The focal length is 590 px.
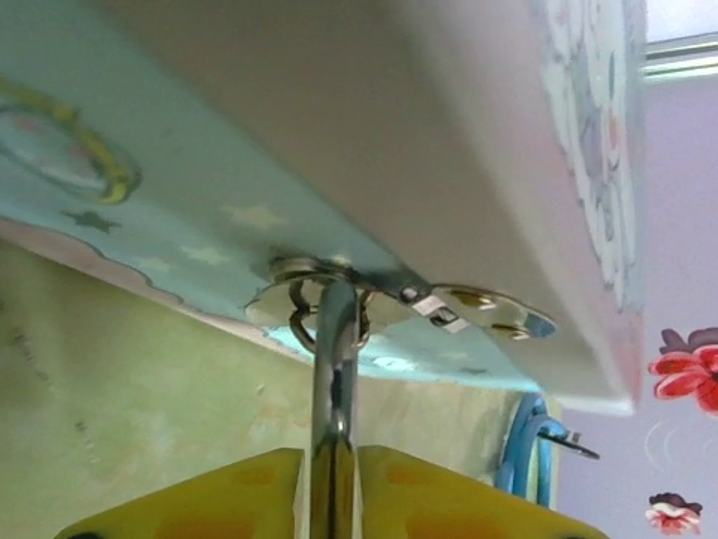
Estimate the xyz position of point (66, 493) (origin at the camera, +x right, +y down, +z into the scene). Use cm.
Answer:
(-4.8, 3.7, 9.4)

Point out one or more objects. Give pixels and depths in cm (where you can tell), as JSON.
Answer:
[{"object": "light-blue tin", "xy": [293, 75]}, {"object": "padlock", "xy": [332, 375], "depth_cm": 8.3}]

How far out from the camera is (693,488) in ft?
1.874

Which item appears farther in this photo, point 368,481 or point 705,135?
point 705,135

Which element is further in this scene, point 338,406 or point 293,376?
point 293,376

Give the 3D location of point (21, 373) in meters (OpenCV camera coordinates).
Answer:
(-0.051, 0.016, 0.086)

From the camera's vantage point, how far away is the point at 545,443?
0.459 meters

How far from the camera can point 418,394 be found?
23.4 cm

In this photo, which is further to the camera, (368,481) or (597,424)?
(597,424)

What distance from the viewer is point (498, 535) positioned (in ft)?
0.230

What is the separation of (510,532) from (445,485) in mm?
11

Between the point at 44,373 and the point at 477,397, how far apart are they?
25.3 cm

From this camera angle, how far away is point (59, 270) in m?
0.091

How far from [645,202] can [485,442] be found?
0.461m

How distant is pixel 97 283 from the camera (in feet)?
0.323

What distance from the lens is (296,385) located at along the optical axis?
15.5 cm

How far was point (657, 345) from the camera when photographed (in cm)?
62.2

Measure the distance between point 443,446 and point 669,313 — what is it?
0.464m
